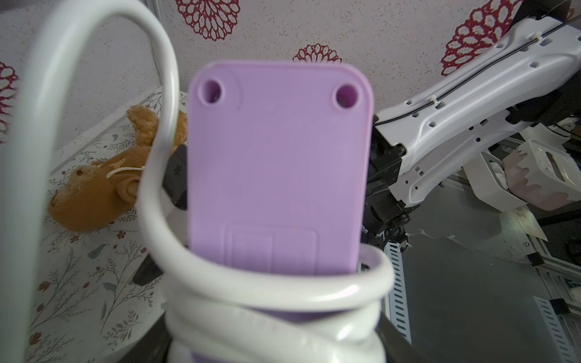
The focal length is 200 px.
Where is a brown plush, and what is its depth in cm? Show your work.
Pixel: (93, 198)
Edges: (93, 163), (114, 220)
Apparent size = √((114 − 93)² + (220 − 163)²) = 61 px
True size ≈ 10.7 cm
Depth = focal length × true size ÷ apparent size = 200 × 10.7 ÷ 61 = 35.1 cm
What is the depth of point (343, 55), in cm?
55.6
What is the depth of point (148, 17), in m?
0.07
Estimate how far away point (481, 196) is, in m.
0.62
